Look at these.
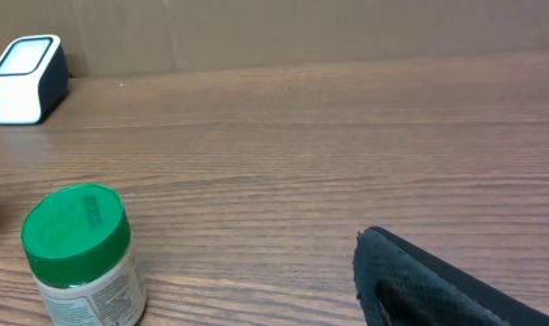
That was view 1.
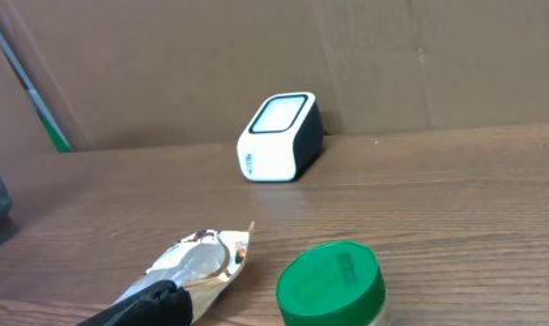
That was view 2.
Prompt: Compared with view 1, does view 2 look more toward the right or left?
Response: Left.

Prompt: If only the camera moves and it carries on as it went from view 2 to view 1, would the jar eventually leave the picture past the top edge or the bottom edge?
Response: The top edge.

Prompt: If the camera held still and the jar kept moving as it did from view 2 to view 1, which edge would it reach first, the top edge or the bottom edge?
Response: The top edge.

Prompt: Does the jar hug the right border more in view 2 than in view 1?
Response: Yes.

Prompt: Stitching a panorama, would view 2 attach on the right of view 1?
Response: No.

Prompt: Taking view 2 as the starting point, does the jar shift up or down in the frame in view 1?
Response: Up.

